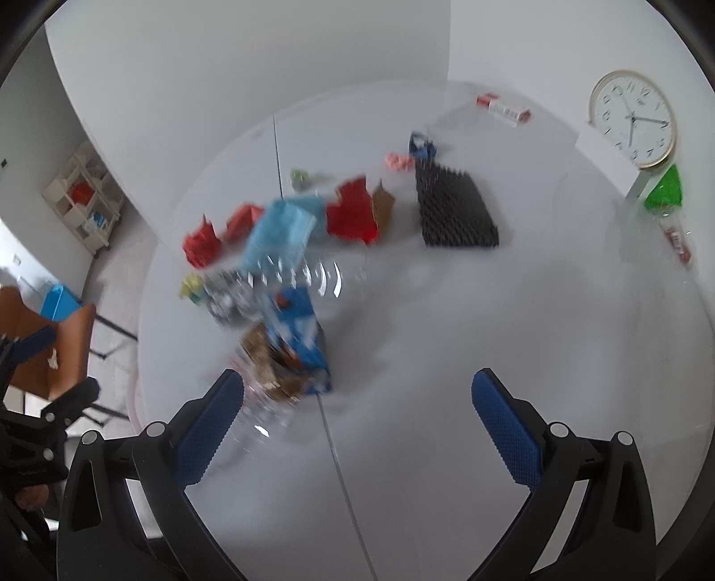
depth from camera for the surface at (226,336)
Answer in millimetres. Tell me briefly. 275 millimeters or so.
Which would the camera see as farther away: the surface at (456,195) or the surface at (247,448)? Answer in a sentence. That would be the surface at (456,195).
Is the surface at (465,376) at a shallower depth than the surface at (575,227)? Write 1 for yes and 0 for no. 1
